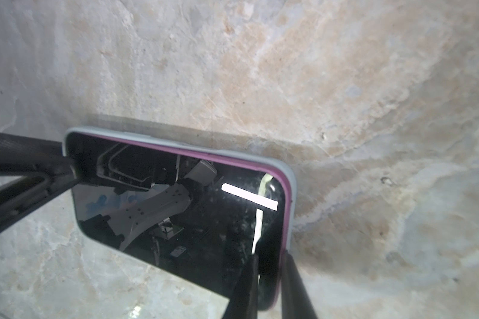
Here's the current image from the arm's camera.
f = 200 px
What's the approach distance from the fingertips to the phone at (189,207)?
About 0.024 m
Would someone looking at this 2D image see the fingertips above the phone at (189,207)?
No
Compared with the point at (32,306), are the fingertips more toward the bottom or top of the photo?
Top
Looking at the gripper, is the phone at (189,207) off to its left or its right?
Left
